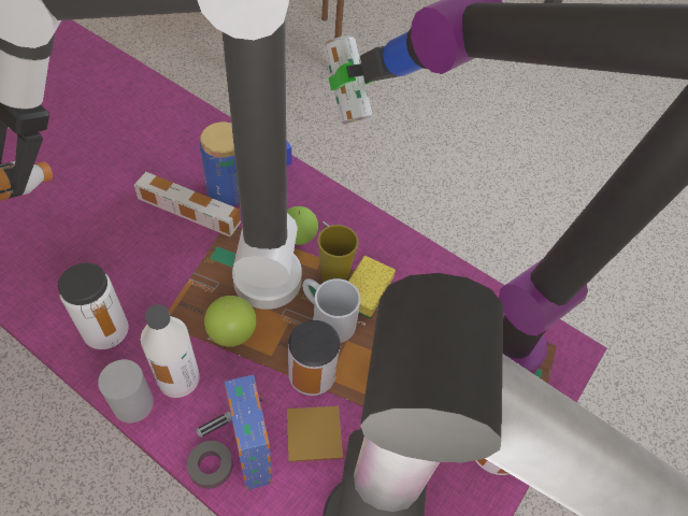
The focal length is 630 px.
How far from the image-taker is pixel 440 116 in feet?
8.60

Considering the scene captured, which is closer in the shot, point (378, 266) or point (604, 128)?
point (378, 266)

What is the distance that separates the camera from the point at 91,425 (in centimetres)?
177.8

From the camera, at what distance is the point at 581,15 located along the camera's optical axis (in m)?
0.62

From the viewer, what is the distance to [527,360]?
985mm

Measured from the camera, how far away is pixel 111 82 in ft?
4.40

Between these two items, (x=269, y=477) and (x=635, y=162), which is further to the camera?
(x=269, y=477)

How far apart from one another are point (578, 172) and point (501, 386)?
2260 millimetres

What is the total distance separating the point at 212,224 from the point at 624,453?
0.81 m

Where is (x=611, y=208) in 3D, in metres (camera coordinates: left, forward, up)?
(-0.287, 0.677, 0.054)

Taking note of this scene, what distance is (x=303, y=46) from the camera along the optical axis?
9.272ft

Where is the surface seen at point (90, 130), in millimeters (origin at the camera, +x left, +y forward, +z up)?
(504, 1255, 254)

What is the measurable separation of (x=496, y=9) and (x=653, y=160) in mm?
250

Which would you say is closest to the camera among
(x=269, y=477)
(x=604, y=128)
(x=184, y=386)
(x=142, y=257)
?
(x=269, y=477)

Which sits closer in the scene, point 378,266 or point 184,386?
point 184,386

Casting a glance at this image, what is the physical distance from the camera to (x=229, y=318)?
949mm

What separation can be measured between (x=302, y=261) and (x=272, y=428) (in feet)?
0.99

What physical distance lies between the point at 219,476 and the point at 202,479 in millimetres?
23

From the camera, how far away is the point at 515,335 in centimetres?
93.8

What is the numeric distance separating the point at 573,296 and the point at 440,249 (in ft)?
1.12

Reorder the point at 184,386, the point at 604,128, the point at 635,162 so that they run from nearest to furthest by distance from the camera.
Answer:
the point at 635,162, the point at 184,386, the point at 604,128

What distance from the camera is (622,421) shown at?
1896 mm

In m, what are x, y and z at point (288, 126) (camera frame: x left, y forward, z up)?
(0.222, 2.526, 0.528)
